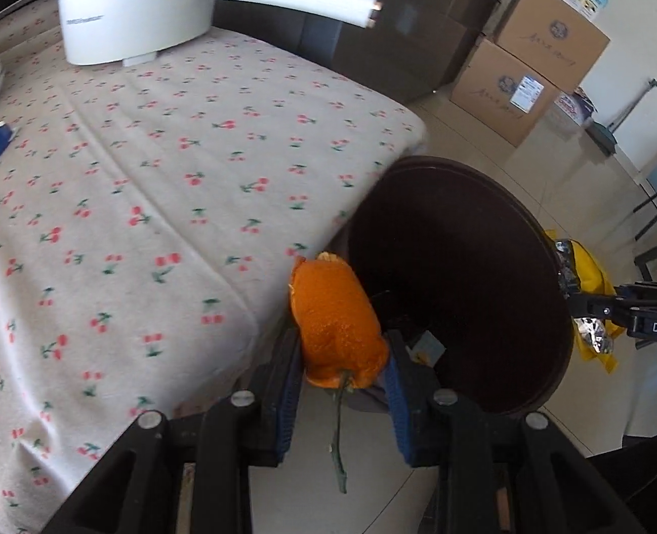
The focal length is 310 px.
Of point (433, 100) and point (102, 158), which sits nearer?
point (102, 158)

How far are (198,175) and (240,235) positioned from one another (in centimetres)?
5.7

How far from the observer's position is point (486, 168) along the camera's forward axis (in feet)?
2.647

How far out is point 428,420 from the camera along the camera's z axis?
0.236 feet

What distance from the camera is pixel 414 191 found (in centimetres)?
31.4

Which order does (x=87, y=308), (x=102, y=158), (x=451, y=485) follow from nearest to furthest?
(x=451, y=485)
(x=87, y=308)
(x=102, y=158)

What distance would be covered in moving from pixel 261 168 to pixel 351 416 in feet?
1.249

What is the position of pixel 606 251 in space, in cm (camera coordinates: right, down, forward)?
(105.2, -5.5, 83.2)

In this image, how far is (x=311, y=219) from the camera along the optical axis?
0.181 m

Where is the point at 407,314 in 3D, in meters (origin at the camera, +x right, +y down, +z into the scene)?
(0.125, 0.075, 0.478)

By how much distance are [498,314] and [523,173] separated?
2.534 ft

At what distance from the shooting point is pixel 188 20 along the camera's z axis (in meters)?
0.253

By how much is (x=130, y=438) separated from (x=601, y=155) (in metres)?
2.578

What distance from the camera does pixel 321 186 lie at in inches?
7.77

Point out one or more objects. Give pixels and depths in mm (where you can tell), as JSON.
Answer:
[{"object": "white pot", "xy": [133, 8]}, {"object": "orange peel", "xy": [335, 322], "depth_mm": 112}, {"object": "cherry tablecloth", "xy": [128, 196], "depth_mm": 163}]

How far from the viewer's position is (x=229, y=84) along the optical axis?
25.1 centimetres

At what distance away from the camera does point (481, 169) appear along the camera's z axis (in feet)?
2.603

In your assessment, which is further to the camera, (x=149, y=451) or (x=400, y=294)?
(x=400, y=294)
